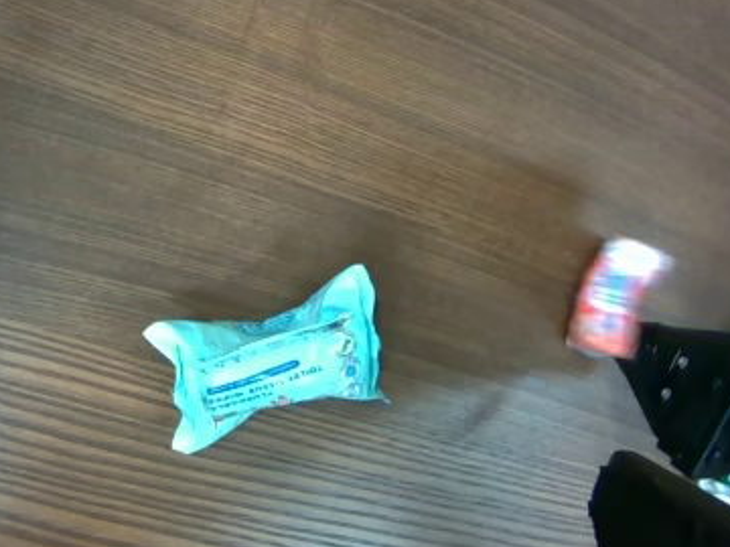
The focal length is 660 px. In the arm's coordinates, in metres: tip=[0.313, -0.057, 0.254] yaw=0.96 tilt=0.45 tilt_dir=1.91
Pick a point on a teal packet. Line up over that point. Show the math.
Teal packet: at (295, 357)
Spot straight below the gripper: (135, 271)
Error right in the picture ≈ 0.077 m
Error up in the picture ≈ -0.040 m
Picture right, in the arm's axes = (cos(yaw), sin(yaw)) = (cos(0.96), sin(0.96)) = (0.574, 0.819)
Picture up, in the arm's axes = (-sin(yaw), cos(yaw)) = (-0.819, 0.574)
Move = error right × picture right + error up × picture up = 0.077 × (0.574, 0.819) + (-0.040) × (-0.819, 0.574) = (0.077, 0.040) m
Target = tip + move = (0.313, -0.057) + (0.077, 0.040) = (0.390, -0.017) m
Distance to move = √(0.077² + 0.040²) = 0.087 m
Lined up before the move (within 0.02 m)? 0.087 ≥ 0.02, so no
